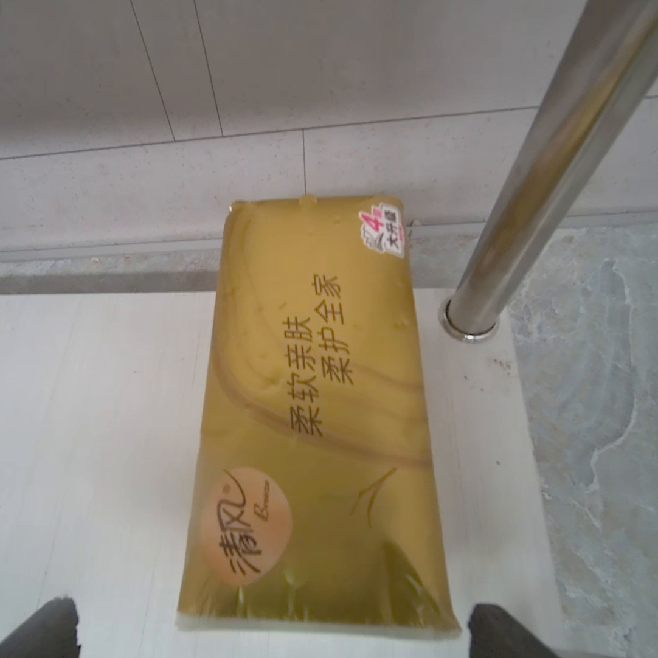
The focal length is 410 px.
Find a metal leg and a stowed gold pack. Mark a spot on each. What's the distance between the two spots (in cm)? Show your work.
Metal leg: at (626, 36), depth ≈ 10.7 cm
Stowed gold pack: at (314, 536), depth ≈ 12.0 cm
Difference across the image ≈ 14.9 cm
Depth difference = 12.0 − 10.7 = 1.3 cm
Straight-line distance = √(difference across the image² + depth difference²) = √(14.9² + 1.3²) = 15.0 cm
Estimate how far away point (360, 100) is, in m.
0.28
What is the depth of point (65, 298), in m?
0.27
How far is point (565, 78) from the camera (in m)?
0.12
